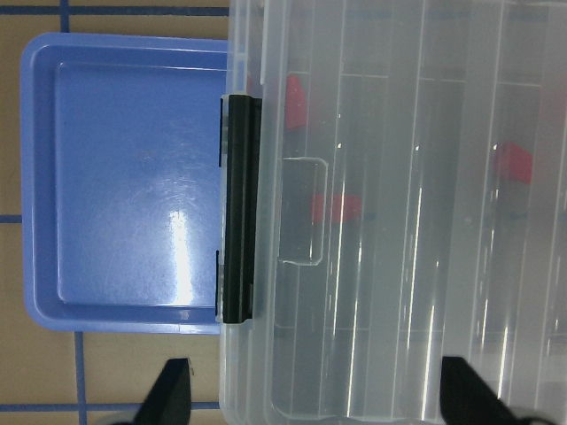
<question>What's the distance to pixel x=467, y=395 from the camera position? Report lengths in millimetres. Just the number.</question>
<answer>124</answer>
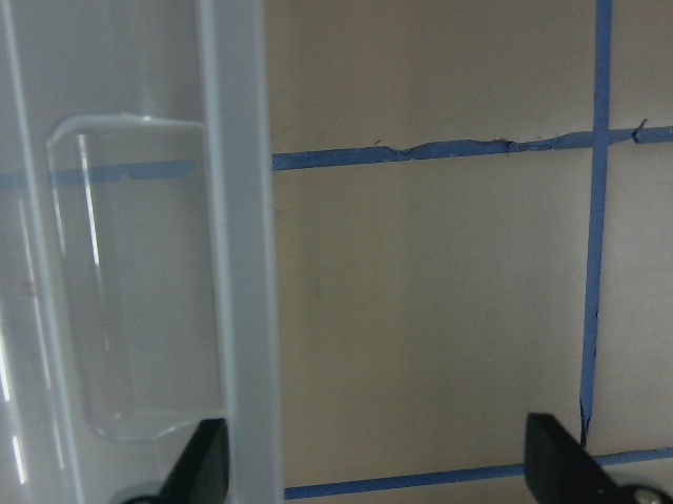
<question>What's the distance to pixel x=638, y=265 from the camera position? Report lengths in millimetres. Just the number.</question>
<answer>334</answer>
